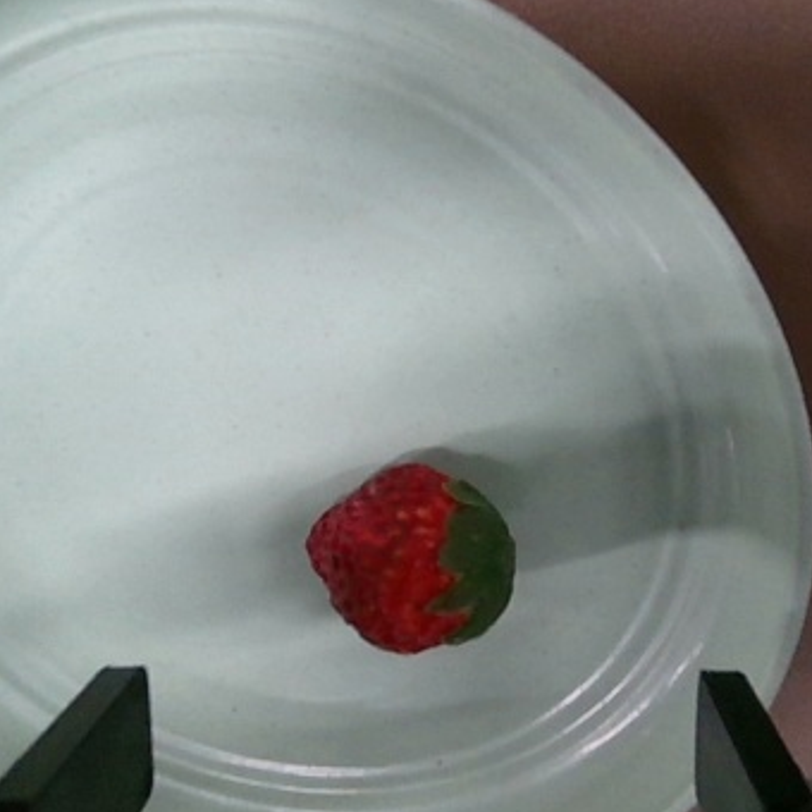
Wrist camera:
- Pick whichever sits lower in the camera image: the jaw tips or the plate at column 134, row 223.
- The jaw tips.
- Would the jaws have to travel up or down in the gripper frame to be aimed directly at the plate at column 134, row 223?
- Up.
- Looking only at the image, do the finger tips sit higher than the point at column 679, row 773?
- Yes.
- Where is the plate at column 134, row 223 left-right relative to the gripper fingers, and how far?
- Left: 5.2 cm.
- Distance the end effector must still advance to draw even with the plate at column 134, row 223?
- 0.6 cm.
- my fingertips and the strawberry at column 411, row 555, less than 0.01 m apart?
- No.
